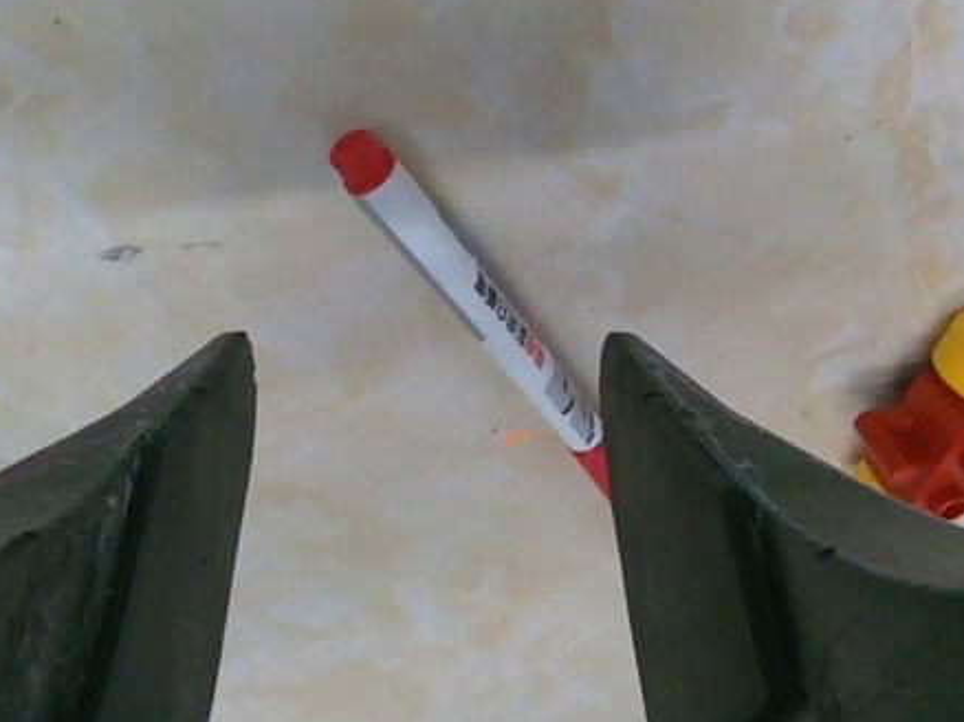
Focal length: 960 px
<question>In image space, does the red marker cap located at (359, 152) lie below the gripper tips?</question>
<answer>no</answer>
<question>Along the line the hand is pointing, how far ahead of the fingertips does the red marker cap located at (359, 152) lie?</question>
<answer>around 4.0 cm</answer>
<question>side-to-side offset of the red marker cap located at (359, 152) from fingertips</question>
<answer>1.3 cm left</answer>
